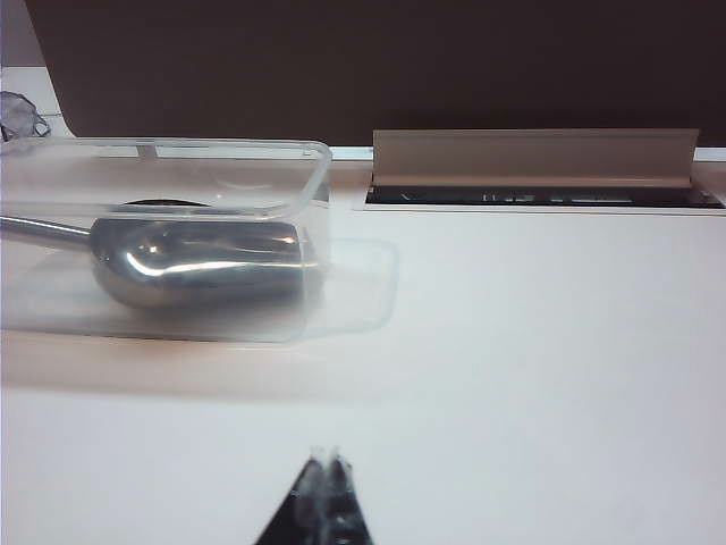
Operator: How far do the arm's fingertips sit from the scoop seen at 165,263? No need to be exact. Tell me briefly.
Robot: Close to 275mm.
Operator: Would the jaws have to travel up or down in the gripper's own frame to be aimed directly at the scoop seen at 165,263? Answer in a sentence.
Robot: Move the gripper down.
